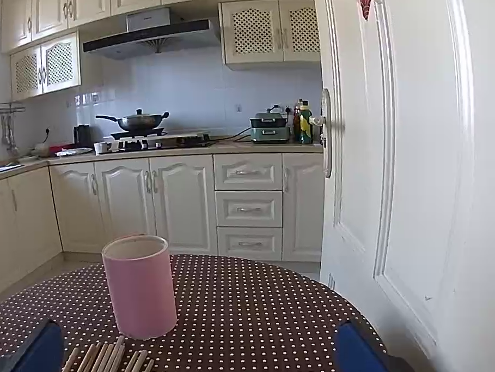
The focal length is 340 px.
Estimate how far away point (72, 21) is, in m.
1.928
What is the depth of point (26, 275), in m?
1.961
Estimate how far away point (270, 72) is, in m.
2.093
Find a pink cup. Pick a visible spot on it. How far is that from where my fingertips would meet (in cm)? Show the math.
Where the fingertips would meet: pixel (203, 319), depth ≈ 12.9 cm
Pink cup: pixel (135, 262), depth ≈ 35.7 cm
Forward = object depth − fingertip depth = 35.7 − 12.9 = 22.8 cm
Right of the fingertips ≈ -7.2 cm
Down from the fingertips ≈ 0.1 cm
Straight-line distance = √(forward² + right² + down²) = √(22.8² + (-7.2)² + 0.1²) = 23.9 cm
